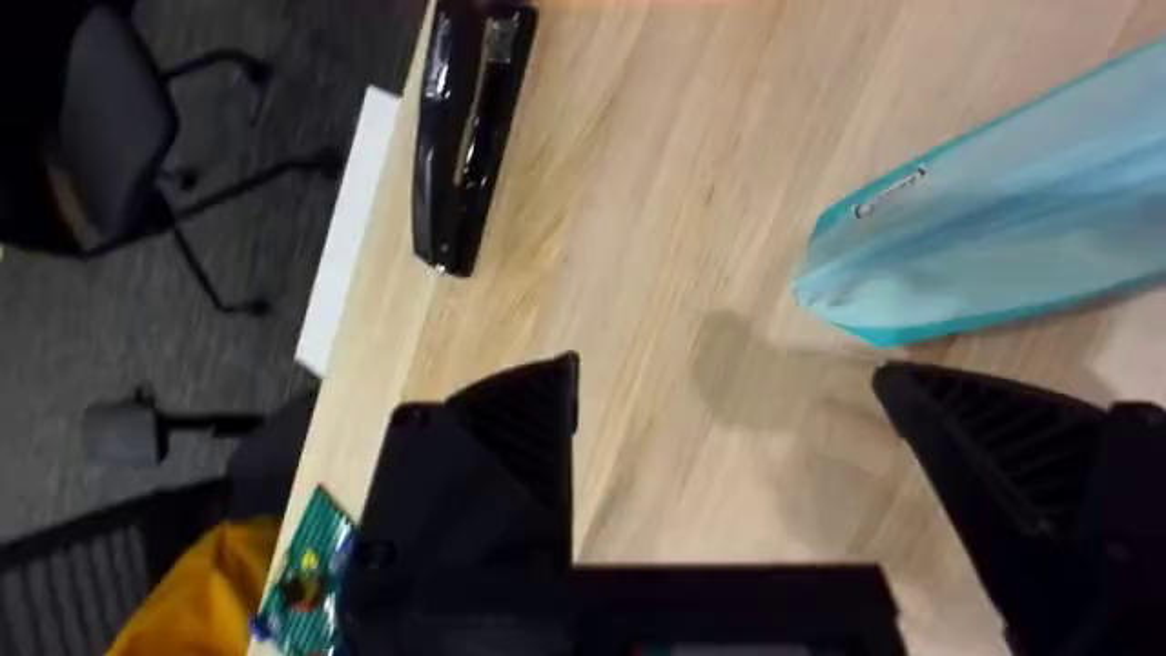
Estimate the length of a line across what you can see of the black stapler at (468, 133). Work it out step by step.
Actual span ~ 6.2 cm
Edges: (418, 124), (507, 141)
Span in the image = sqrt((507 - 418)**2 + (141 - 124)**2) = 91 px
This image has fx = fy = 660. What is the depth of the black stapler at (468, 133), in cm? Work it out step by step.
Depth = focal length * actual span / span in the image = 660 * 6.2 / 91 = 45.0 cm
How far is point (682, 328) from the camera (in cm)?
39.3
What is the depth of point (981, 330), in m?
0.316
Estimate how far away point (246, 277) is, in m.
2.027
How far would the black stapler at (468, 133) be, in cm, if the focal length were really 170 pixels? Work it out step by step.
Depth = focal length * actual span / span in the image = 170 * 6.2 / 91 = 11.6 cm
